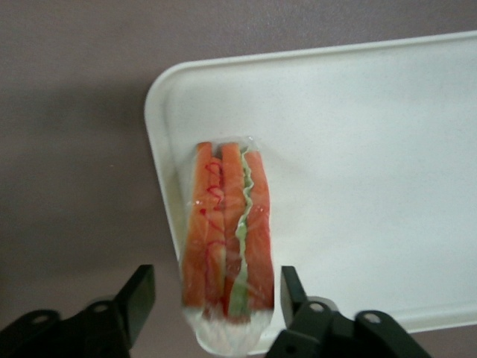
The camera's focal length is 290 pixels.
The tray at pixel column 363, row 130 — how much sideways and how much up or down to line up? Right by 10.2 centimeters, then up by 8.2 centimeters
Robot, how far forward along the approach axis is the tray from your fingertips? 6.0 centimeters
